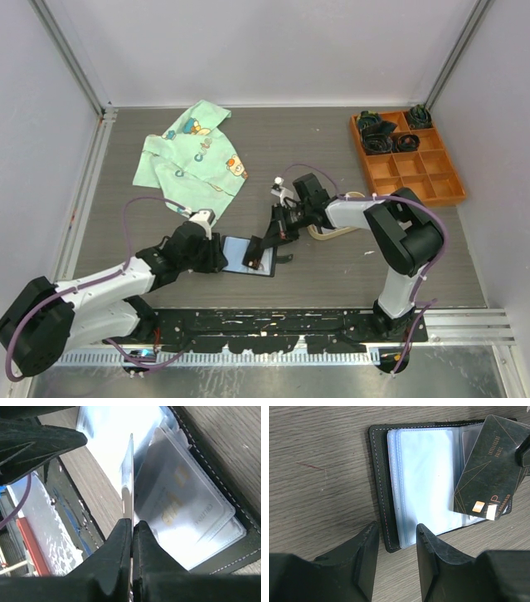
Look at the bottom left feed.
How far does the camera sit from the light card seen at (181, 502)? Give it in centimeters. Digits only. 15.4
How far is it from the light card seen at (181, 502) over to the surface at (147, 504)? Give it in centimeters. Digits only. 3.4
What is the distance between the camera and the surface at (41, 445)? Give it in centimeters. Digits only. 21.8
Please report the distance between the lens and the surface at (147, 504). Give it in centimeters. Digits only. 18.4
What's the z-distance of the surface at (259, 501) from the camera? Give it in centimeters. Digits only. 12.3
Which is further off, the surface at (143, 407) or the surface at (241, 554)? surface at (143, 407)
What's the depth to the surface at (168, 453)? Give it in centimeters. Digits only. 15.0
